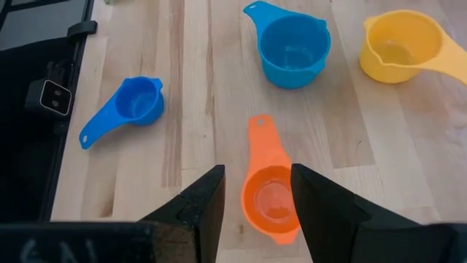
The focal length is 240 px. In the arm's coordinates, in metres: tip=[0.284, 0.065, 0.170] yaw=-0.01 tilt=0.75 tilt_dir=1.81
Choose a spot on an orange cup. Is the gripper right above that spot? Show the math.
Orange cup: pixel (269, 187)
Spot straight below the gripper: (277, 203)
Error right in the image: about -0.007 m
Error up in the image: about 0.017 m
Image right, in the arm's axes = (cos(yaw), sin(yaw)) = (cos(-0.01), sin(-0.01)) = (1.000, -0.010)
Image up, in the arm's axes = (-sin(yaw), cos(yaw)) = (0.010, 1.000)
Move = error right * image right + error up * image up = -0.007 * (1.000, -0.010) + 0.017 * (0.010, 1.000) = (-0.007, 0.017) m
Target = tip + move = (0.284, 0.065) + (-0.007, 0.017) = (0.277, 0.082) m
Distance to move = sqrt((-0.007)^2 + 0.017^2) = 0.018 m
Lined up (within 0.02 m)? 0.018 < 0.02, so yes
